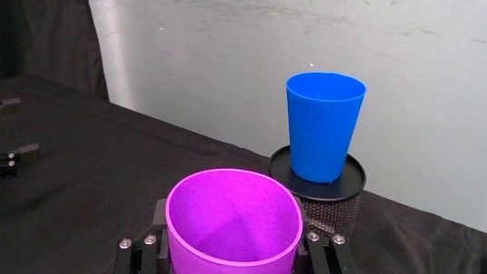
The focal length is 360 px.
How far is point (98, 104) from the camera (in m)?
0.68
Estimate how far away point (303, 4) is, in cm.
70.2
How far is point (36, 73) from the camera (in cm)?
91.1
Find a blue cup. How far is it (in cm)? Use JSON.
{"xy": [325, 105], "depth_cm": 26.7}
